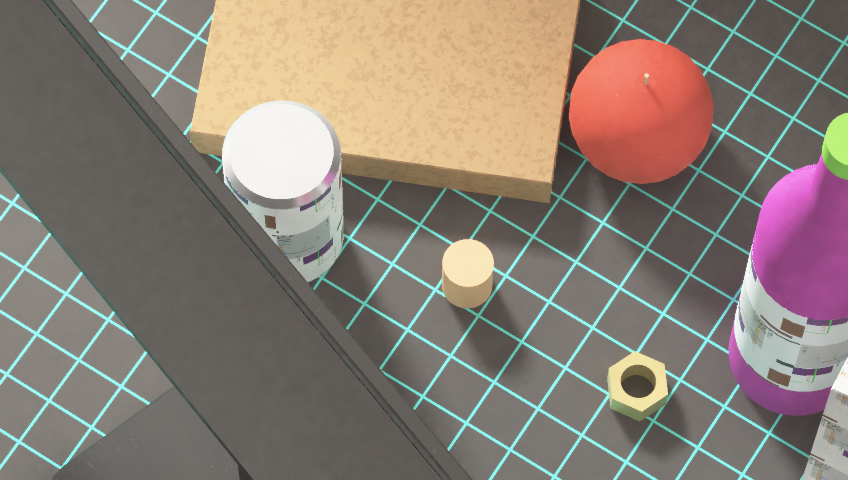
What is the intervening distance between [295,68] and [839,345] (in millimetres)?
373

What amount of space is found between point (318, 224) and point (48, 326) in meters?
0.180

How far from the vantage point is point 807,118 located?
2132 mm

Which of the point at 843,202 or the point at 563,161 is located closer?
the point at 843,202

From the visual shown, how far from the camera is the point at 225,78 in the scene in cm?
210.8

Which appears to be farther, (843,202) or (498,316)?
(498,316)

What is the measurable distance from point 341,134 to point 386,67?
0.051m

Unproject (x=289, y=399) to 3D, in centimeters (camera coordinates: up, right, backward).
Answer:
(-7.5, -6.3, -168.4)

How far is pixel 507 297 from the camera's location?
208.6 cm

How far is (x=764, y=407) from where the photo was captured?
2.061 metres

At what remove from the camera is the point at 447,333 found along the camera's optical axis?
2078mm

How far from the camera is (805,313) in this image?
6.289ft

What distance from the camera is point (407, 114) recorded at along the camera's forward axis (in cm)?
209.9

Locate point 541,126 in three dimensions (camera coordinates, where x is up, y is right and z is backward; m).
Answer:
(0.066, 0.069, -2.097)

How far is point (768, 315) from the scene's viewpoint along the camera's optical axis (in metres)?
1.948

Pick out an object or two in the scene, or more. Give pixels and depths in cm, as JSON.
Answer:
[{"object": "can", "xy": [289, 180], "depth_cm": 198.1}, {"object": "cylinder", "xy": [467, 273], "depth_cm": 205.6}]

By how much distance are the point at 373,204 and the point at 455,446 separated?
0.158 m
